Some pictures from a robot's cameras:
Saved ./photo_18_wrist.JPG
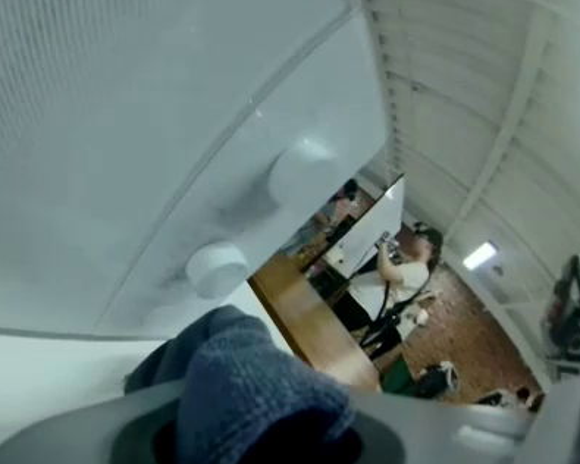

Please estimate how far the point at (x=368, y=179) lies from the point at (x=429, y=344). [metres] 3.50 m.
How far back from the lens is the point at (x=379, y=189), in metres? 4.87 m.
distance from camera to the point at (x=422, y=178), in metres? 3.47 m.
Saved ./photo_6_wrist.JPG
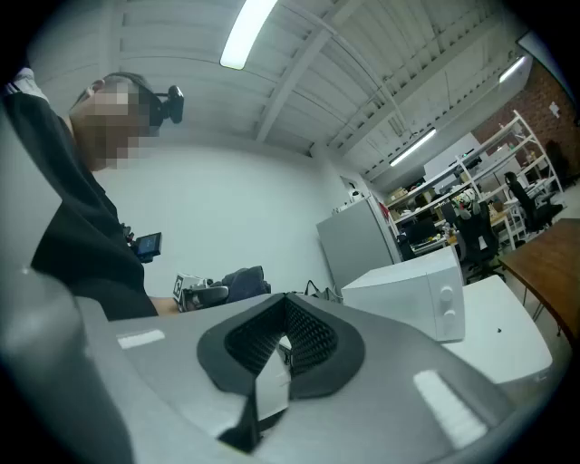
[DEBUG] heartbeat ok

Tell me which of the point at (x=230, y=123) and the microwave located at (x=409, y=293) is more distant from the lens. The point at (x=230, y=123).
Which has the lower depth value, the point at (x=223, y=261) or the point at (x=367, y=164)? The point at (x=223, y=261).
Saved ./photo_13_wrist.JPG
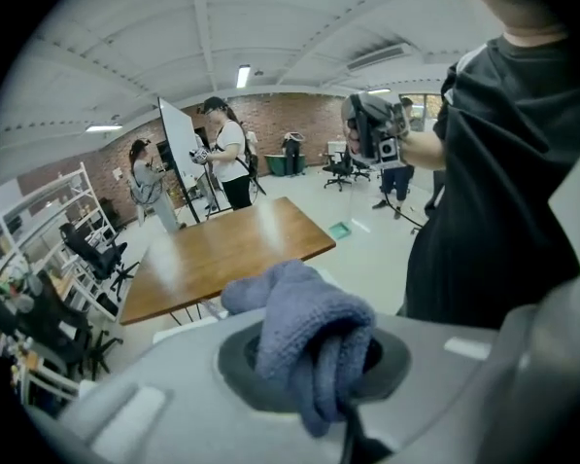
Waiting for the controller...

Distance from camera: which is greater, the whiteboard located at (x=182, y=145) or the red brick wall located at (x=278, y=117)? The red brick wall.
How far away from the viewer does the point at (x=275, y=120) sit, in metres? 3.49 m.
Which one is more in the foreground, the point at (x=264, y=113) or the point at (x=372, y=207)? The point at (x=372, y=207).
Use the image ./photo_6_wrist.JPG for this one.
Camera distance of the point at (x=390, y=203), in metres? 2.62 m.
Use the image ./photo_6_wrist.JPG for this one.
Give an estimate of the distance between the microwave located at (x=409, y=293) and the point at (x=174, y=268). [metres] 1.13 m.
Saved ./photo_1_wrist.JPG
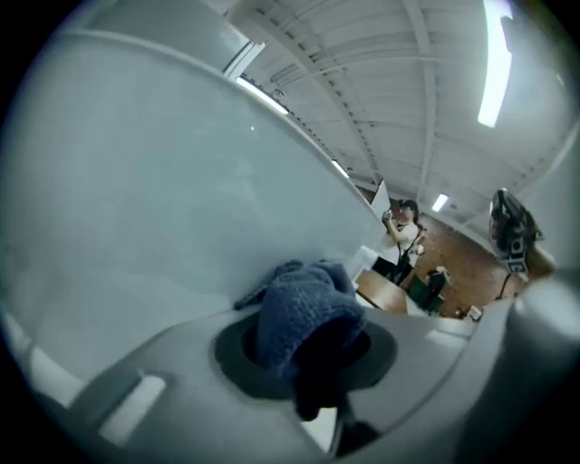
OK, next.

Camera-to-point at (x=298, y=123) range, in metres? 2.98 m.
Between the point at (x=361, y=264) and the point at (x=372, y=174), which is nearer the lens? The point at (x=361, y=264).
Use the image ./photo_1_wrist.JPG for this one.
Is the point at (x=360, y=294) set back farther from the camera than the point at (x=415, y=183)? No.
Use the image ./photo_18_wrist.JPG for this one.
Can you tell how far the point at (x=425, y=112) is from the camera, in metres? 2.37 m.
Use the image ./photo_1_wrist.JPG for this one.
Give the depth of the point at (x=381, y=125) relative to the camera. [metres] 1.84 m.
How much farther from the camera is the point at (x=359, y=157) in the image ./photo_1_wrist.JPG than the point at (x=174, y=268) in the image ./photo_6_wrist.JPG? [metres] 2.64 m.
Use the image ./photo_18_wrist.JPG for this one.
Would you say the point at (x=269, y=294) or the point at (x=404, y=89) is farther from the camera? The point at (x=404, y=89).
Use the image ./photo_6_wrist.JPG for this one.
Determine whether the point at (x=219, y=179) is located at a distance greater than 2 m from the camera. No.
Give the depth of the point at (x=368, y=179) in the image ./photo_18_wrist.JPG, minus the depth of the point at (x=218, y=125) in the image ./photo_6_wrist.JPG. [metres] 3.71 m.
